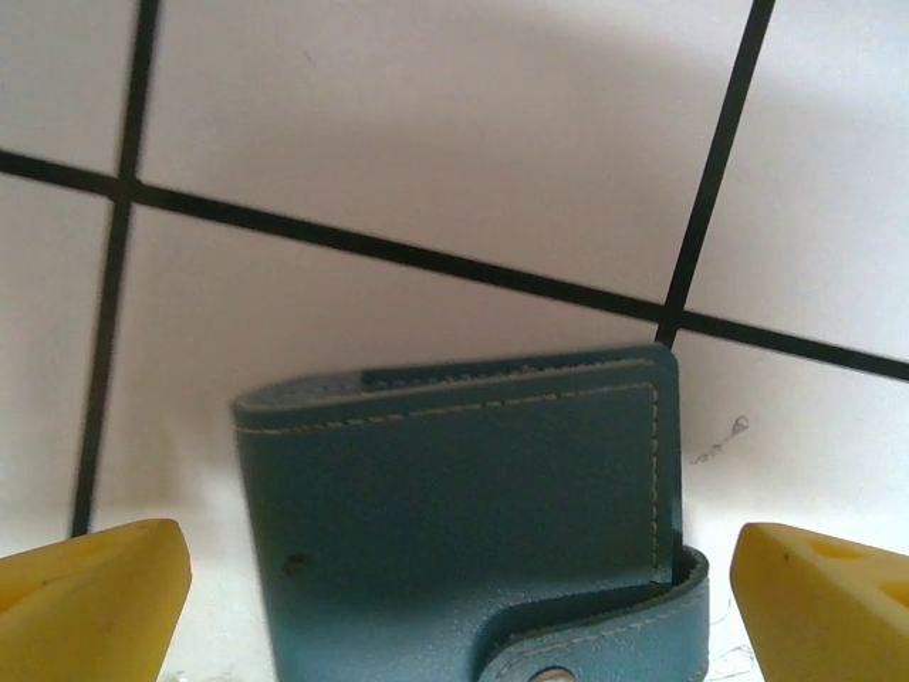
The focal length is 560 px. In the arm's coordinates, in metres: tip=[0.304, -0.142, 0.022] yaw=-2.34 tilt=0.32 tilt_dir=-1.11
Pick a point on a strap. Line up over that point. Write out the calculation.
Strap: at (611, 625)
Where the gripper would land: (460, 549)
Gap right in the picture ≈ 0.025 m
Gap up in the picture ≈ -0.012 m
Picture right, in the arm's axes = (cos(yaw), sin(yaw)) = (cos(-2.34), sin(-2.34)) = (-0.696, -0.718)
Picture up, in the arm's axes = (-sin(yaw), cos(yaw)) = (0.718, -0.696)
Move = gap right × picture right + gap up × picture up = 0.025 × (-0.696, -0.718) + (-0.012) × (0.718, -0.696) = (-0.026, -0.010) m
New position = tip + move = (0.304, -0.142) + (-0.026, -0.010) = (0.278, -0.152) m
Distance to move = √((-0.026)² + (-0.010)²) = 0.028 m
Lined up before moving (within 0.02 m)? 0.028 ≥ 0.02, so no
